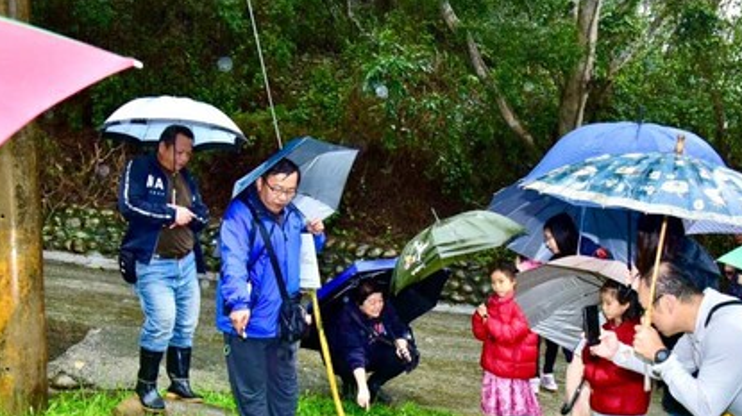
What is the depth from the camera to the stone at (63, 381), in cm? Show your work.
Opposite edges: (49, 383), (79, 383)
Real size across the line of sight ≈ 22.4 cm
Apparent size = 79 − 49 = 30 px
Focal length ≈ 850 px
Distance from the camera = focal length × real size ÷ apparent size = 850 × 22.4 ÷ 30 = 634.7 cm
